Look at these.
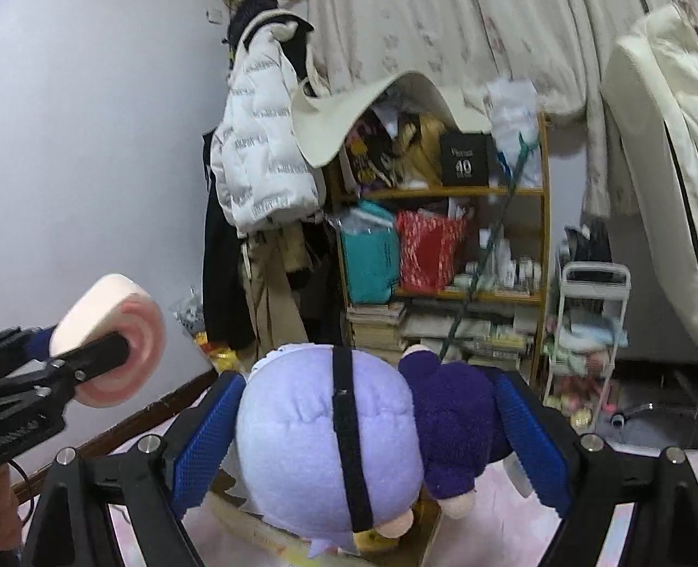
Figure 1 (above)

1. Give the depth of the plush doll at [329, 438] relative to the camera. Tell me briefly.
Estimated at 8.2 centimetres.
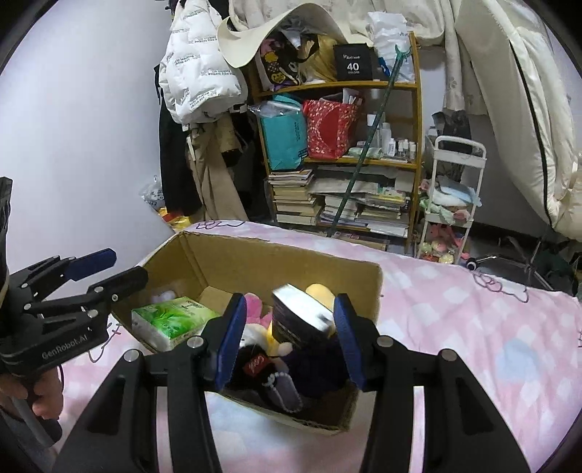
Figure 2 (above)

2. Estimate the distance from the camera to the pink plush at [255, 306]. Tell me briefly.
Roughly 25.0 centimetres from the viewpoint.
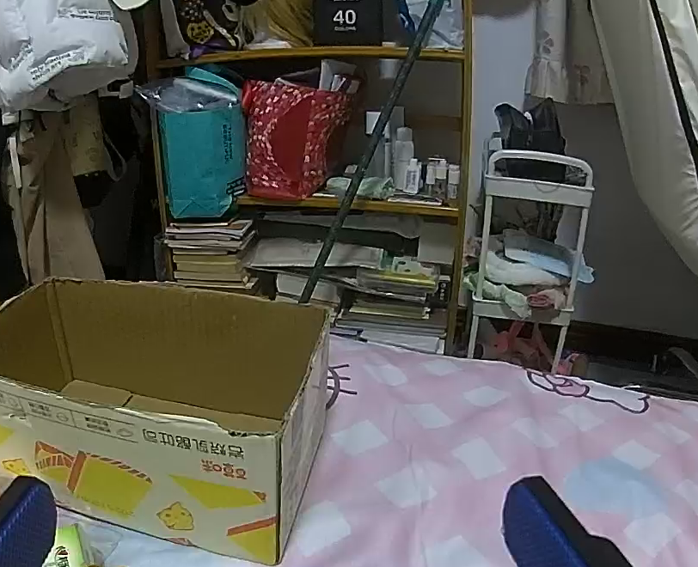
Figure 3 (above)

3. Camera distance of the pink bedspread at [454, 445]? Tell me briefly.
Close to 40.3 centimetres.
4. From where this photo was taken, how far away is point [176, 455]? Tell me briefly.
Point [176, 455] sits about 26.0 centimetres away.
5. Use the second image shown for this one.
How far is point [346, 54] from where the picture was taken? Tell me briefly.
About 61.2 centimetres from the camera.
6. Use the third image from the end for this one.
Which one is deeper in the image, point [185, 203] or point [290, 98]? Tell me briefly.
Point [185, 203], I'd say.
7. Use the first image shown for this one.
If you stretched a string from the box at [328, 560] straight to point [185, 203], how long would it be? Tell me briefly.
Around 132.0 centimetres.
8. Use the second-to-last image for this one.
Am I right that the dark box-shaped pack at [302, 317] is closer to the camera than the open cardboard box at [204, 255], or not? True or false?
true
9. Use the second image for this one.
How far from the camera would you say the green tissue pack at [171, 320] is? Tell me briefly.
Close to 16.0 centimetres.
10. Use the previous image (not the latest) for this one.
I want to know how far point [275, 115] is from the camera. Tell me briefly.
Its depth is about 79.7 centimetres.
